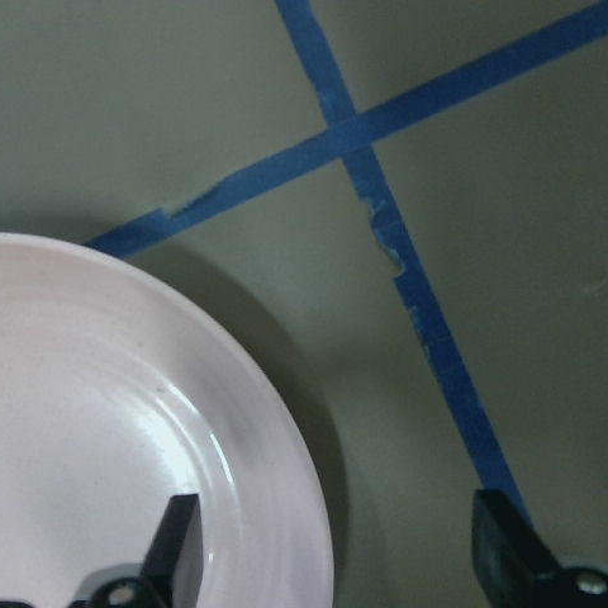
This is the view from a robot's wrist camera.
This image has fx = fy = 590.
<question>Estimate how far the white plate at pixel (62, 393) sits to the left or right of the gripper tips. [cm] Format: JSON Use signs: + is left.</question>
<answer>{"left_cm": 9}</answer>
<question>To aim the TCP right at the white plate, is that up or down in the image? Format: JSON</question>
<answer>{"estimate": "up"}</answer>
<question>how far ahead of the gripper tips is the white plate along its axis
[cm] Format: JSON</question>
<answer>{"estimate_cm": 4}</answer>
